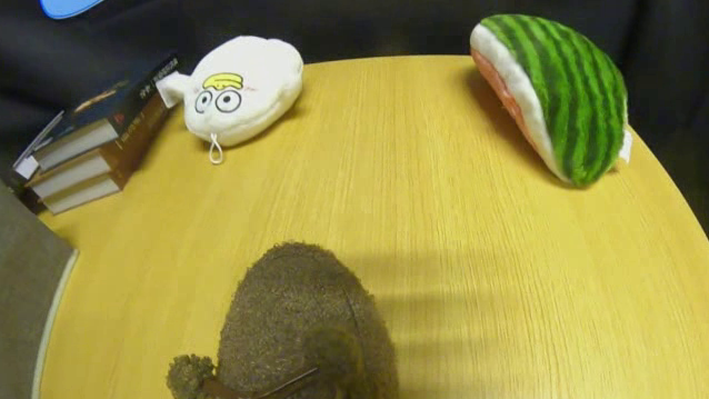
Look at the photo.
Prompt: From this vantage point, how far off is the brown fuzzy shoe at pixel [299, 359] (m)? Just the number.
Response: 0.116

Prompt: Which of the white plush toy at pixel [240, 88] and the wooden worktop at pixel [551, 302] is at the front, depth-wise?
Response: wooden worktop

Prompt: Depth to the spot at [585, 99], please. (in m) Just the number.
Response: 0.273

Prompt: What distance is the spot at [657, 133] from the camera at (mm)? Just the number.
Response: 579

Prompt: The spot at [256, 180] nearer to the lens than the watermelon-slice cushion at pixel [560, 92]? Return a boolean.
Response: False

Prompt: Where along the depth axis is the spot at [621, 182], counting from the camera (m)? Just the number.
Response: 0.306

